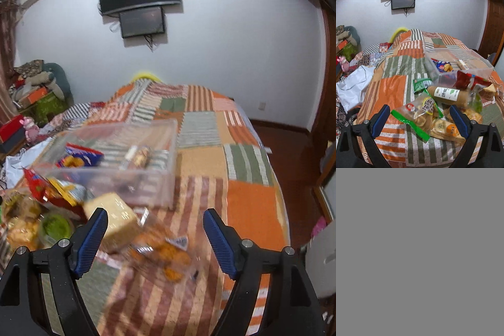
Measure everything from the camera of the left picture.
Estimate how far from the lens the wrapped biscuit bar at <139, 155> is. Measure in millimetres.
306 mm.
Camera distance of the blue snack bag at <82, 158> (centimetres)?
28.4 cm.
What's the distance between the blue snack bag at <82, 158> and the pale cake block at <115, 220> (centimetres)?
17.0 cm.
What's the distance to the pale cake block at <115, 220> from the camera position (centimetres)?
18.0 cm.
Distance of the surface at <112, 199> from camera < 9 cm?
No.
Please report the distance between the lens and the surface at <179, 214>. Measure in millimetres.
230 mm.
